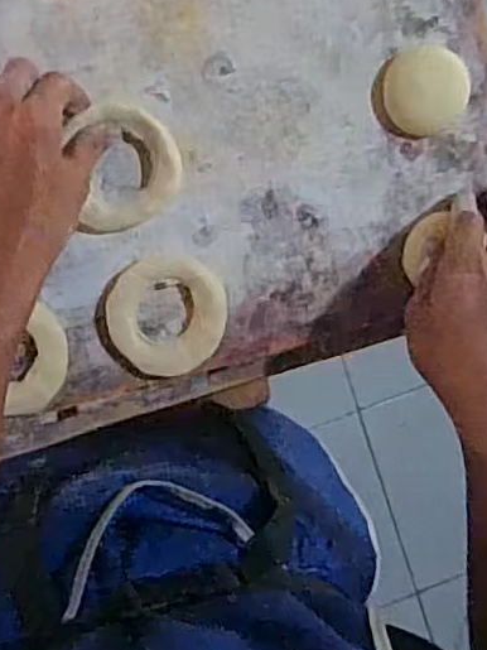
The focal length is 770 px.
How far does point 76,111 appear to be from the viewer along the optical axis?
48.3 centimetres

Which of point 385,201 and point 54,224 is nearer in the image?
point 54,224

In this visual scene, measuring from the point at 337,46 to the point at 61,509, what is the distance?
35.2cm

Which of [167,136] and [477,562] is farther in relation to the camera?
[167,136]

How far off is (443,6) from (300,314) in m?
0.224

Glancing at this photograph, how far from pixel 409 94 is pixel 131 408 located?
0.278 m

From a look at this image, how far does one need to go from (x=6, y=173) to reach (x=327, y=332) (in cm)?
24.1

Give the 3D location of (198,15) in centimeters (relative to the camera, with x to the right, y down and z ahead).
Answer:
(-3.0, -19.8, 51.0)

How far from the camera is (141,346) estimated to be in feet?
1.621

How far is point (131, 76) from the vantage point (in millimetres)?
505

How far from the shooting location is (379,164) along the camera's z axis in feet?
1.744

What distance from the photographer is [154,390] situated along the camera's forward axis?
52.7 centimetres

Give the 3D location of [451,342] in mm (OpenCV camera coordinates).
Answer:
(118, 11, 453)

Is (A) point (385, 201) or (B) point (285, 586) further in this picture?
(A) point (385, 201)

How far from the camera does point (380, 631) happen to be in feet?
1.241

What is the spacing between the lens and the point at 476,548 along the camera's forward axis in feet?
1.483

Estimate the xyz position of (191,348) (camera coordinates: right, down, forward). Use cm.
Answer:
(-3.4, 1.6, 49.8)

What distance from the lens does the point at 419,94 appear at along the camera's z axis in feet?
1.727

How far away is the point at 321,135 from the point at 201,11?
0.362 ft

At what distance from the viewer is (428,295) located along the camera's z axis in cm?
46.7

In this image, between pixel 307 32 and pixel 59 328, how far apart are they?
0.252 m
